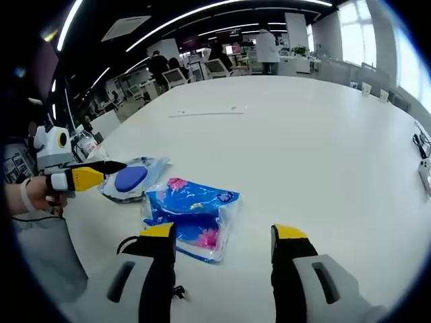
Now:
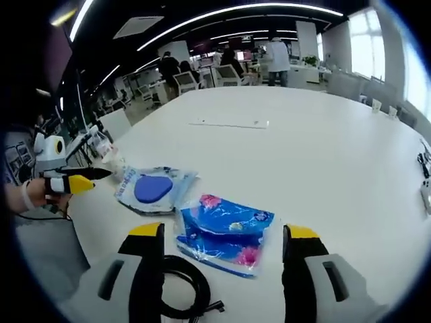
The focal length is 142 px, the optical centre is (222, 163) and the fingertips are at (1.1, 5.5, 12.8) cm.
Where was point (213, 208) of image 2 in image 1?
[179, 190]
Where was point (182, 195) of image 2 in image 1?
[154, 181]
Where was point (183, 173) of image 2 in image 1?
[156, 161]
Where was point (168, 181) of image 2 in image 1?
[143, 169]
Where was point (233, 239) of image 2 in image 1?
[192, 219]
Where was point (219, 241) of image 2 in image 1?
[181, 222]
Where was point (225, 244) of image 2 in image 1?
[186, 226]
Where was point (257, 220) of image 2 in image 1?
[220, 200]
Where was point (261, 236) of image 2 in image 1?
[218, 215]
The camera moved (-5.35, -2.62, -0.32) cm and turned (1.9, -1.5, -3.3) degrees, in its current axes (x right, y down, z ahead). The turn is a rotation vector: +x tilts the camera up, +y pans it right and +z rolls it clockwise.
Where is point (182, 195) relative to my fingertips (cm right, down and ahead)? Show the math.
In image 1: (154, 181)
Lens distortion: too large to triangulate
Estimated depth ≈ 26.4 cm
Right of the camera ≈ -7.7 cm
Down from the camera ≈ 6.2 cm
Offset = (right, down, depth) - fingertips = (-7.7, 6.2, 26.4) - (1.1, 5.5, 12.8) = (-8.8, 0.7, 13.6) cm
Between the fingers? no
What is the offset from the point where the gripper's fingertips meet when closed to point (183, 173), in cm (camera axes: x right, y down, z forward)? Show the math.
In image 1: (156, 161)
Lens distortion: too large to triangulate
Estimated depth ≈ 30.1 cm
Right of the camera ≈ -8.5 cm
Down from the camera ≈ 2.2 cm
Offset = (right, down, depth) - fingertips = (-8.5, 2.2, 30.1) - (1.1, 5.5, 12.8) = (-9.6, -3.3, 17.3) cm
Between the fingers? no
